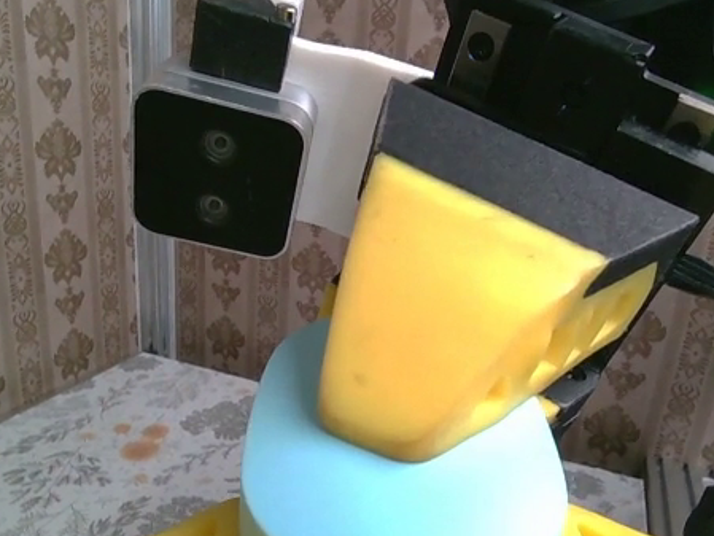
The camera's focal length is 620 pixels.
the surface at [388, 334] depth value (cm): 7.3
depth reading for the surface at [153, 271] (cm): 94.7
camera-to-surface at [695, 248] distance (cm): 67.6
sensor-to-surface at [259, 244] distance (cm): 16.6
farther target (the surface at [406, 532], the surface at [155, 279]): surface at [155, 279]
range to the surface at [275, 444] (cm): 7.2
